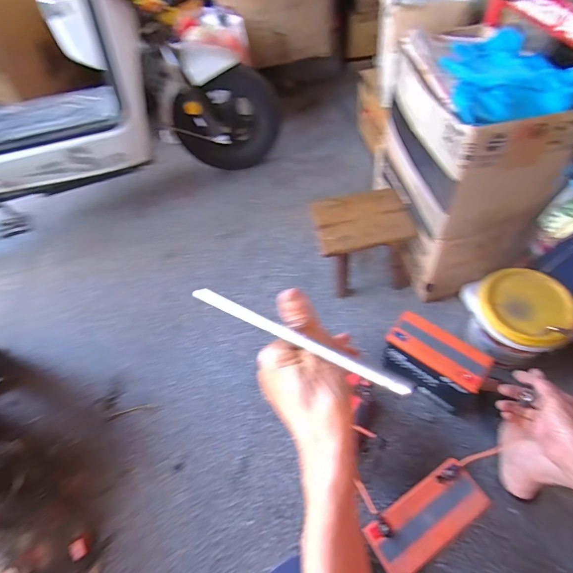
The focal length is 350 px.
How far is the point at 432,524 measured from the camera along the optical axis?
525 millimetres

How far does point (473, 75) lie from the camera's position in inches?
23.65

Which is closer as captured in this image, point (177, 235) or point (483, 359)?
point (483, 359)

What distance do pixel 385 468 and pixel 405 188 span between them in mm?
648

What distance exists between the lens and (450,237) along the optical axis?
0.731 m

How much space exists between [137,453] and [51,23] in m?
1.047

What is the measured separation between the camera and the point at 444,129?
1.957 feet

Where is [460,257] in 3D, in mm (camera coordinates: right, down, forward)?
(409, -69, 790)

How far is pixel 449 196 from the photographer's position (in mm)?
651

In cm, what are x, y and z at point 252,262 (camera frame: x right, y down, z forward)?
(-10.2, -7.6, 109.0)

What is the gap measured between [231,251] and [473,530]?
0.926m

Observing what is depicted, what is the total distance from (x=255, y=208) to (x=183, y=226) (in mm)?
254

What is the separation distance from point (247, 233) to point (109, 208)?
50.1 cm

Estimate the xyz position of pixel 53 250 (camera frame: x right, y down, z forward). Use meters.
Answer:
(-0.740, -0.116, 1.154)

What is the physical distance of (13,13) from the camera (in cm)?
128.2

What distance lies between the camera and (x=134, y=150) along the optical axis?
1.083 meters

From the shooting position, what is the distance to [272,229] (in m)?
1.165

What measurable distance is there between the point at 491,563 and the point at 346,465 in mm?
634

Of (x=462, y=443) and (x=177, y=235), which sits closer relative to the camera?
(x=462, y=443)

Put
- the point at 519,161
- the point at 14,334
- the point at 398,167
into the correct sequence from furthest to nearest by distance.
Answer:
the point at 14,334 > the point at 398,167 > the point at 519,161

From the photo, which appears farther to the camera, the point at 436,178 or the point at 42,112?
the point at 42,112

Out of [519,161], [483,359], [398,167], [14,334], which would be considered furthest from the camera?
[14,334]

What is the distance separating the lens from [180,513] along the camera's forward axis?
72.4 centimetres
